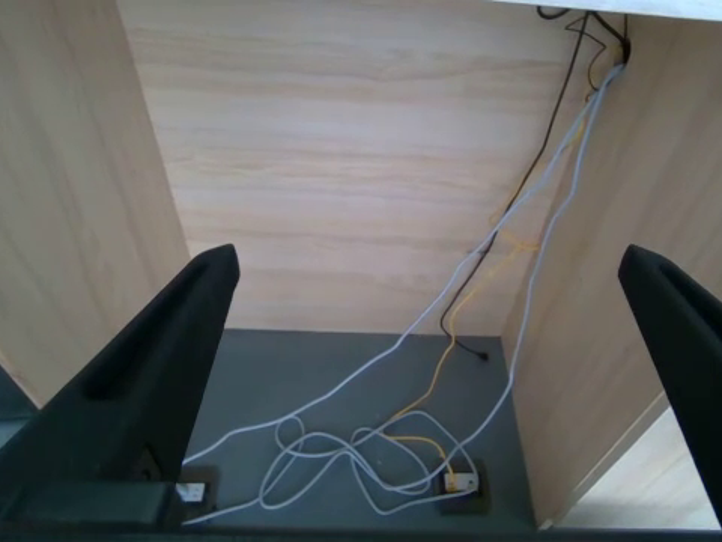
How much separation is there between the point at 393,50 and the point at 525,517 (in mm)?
932

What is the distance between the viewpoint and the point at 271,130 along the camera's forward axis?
909mm

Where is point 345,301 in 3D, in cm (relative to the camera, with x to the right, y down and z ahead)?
(-3.6, 8.1, 121.3)

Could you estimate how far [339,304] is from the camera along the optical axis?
1.222 m

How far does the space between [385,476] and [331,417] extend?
0.171 metres

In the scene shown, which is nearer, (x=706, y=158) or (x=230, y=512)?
(x=706, y=158)

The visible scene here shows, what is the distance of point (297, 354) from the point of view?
123.1 centimetres

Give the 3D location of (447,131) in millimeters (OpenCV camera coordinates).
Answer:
(151, -237, 901)

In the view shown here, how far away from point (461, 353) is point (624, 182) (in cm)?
62.3

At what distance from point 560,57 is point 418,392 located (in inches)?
29.23

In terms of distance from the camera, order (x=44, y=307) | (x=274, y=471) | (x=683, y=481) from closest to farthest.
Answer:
(x=44, y=307)
(x=683, y=481)
(x=274, y=471)

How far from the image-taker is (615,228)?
75.7 centimetres

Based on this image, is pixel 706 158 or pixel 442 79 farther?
pixel 442 79

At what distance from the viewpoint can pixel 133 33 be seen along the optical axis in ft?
2.648

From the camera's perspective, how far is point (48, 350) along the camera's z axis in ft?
2.127

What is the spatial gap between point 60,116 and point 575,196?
779mm

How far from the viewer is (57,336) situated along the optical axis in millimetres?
663

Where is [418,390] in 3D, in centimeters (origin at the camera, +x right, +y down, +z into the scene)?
(13.4, 28.3, 117.8)

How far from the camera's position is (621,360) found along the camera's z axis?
726mm

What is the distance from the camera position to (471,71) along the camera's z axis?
2.714 feet

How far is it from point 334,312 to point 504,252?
42.4 cm

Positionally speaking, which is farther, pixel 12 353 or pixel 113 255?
pixel 113 255

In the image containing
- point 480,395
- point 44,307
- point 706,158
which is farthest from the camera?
point 480,395
